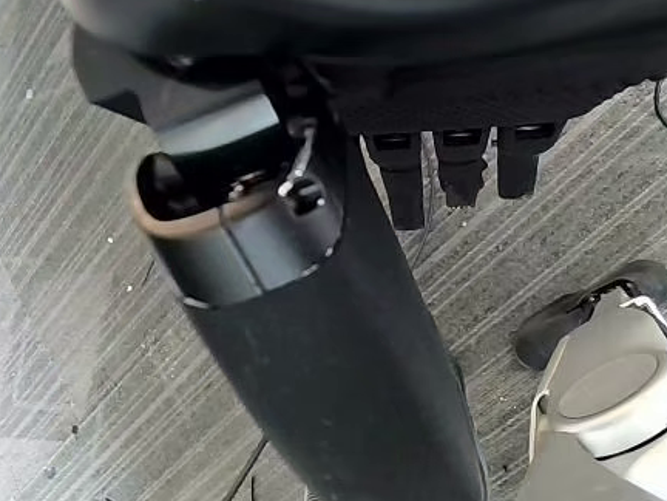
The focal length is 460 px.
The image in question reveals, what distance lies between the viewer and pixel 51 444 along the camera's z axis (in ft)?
3.423

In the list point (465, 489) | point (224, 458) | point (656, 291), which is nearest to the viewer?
point (465, 489)

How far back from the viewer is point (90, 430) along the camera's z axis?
38.67 inches

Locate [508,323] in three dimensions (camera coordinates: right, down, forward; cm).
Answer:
(22.7, 9.5, 58.4)

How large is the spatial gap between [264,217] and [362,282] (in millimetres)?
20

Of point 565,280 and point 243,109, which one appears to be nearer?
point 243,109

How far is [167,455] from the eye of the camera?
879 millimetres

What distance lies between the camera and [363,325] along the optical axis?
0.078 meters

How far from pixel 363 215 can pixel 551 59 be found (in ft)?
0.116

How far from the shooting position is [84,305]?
3.241 ft

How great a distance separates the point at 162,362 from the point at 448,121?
2.932 ft

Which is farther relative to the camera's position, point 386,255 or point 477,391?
point 477,391

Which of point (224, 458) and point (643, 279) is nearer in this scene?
point (643, 279)

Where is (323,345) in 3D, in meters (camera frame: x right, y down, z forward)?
(-0.002, 0.016, 0.078)

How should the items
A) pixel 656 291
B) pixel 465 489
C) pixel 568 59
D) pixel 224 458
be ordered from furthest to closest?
pixel 224 458 → pixel 656 291 → pixel 465 489 → pixel 568 59

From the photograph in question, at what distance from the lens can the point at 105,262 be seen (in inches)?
37.58

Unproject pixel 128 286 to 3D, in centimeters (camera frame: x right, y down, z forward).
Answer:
(-37.4, 6.6, 92.3)

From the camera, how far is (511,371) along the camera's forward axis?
583mm

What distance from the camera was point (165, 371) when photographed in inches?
34.59

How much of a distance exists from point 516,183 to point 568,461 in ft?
0.504

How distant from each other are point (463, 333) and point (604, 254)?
0.203 meters

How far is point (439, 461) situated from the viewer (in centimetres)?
9.0

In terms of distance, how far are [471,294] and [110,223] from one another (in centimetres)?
70.1
